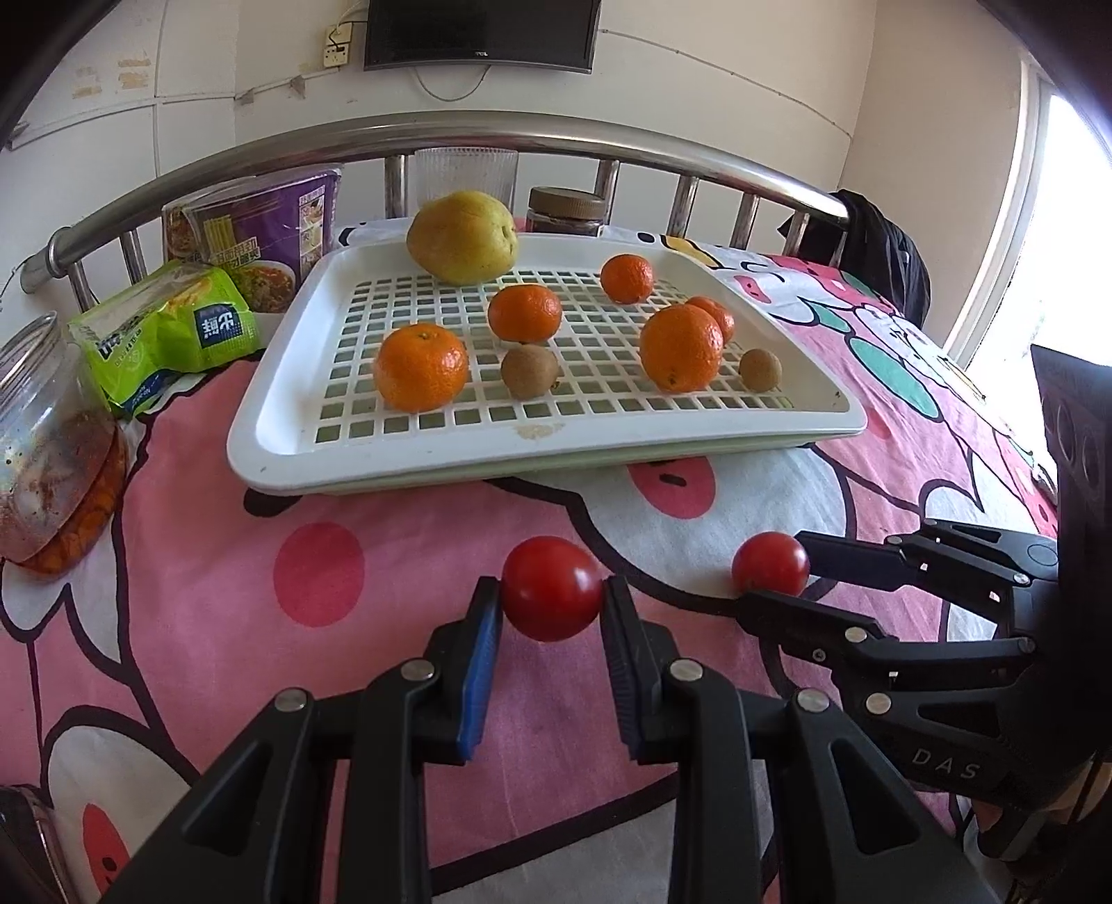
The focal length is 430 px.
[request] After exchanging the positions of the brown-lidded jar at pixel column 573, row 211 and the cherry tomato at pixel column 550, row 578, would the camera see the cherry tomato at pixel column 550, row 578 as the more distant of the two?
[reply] yes
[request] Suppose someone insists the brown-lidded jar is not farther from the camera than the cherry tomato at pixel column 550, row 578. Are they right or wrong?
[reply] wrong
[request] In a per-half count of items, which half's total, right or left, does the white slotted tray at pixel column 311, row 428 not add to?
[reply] right
